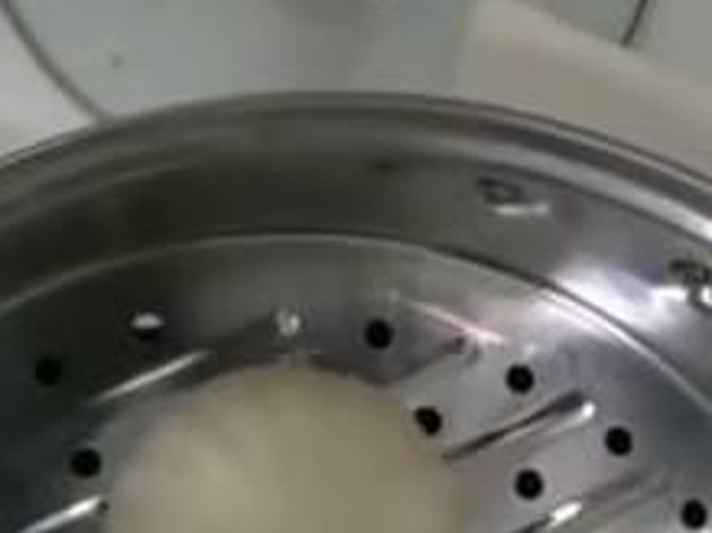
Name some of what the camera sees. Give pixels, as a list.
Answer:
- bun (281,528)

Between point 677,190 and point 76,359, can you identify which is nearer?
point 677,190

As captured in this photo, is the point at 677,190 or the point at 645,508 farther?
the point at 645,508

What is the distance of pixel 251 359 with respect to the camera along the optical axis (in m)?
0.244

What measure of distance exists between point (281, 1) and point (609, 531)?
259 mm

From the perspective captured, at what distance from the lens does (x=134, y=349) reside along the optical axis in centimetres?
23.7

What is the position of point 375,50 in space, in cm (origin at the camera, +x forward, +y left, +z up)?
(43.4, -0.6, 8.4)

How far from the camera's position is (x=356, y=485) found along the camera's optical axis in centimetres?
22.6

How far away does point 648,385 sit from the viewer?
9.86 inches

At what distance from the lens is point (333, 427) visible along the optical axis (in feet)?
0.765

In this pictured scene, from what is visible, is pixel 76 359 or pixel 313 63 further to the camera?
pixel 313 63

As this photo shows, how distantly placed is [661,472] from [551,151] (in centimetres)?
9.6

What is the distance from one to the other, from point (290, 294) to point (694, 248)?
0.281 feet

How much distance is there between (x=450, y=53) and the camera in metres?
0.440

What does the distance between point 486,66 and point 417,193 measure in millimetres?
34

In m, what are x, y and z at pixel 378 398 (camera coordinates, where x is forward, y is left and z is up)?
(0.241, -0.005, -0.030)

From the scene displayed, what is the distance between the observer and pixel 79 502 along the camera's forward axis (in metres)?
0.236

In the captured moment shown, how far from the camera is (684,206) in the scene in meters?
0.202
